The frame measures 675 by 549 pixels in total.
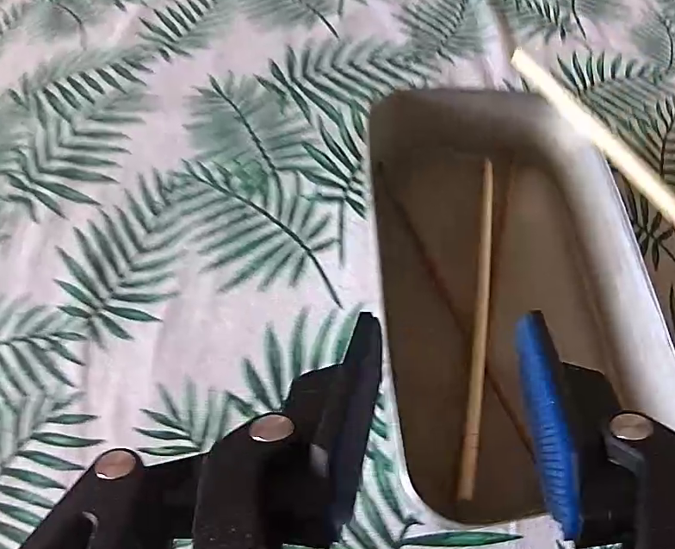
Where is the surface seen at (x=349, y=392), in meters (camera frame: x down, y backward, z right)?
(0.024, -0.105, 0.002)

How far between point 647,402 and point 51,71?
44.5cm

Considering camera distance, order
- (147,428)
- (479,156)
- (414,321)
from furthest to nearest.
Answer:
(479,156) → (414,321) → (147,428)

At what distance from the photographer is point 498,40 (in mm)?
365

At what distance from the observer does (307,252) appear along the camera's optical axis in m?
0.278

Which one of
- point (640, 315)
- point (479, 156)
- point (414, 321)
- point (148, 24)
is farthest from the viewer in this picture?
point (148, 24)

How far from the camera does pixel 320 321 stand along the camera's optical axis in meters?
0.260

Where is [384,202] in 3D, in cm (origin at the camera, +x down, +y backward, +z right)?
(-4.0, -28.9, 2.6)

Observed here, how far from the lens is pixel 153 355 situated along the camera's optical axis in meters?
0.251

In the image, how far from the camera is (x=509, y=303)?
10.30 inches

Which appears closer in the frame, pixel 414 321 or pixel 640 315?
pixel 640 315

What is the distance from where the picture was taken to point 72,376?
0.801 feet

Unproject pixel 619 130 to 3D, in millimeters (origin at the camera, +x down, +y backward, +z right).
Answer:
(-98, -320, 194)

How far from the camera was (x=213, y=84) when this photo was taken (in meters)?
0.337

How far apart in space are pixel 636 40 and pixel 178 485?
18.58 inches

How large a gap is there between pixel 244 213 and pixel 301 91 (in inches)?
3.91

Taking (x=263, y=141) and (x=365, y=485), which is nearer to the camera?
(x=365, y=485)

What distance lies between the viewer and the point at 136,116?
0.324 m

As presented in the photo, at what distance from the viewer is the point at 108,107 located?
328 mm

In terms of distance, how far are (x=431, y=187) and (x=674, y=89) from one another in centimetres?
24.2

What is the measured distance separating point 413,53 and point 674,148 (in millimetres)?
204

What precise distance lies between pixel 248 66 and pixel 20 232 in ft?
0.622

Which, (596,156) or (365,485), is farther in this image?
(596,156)
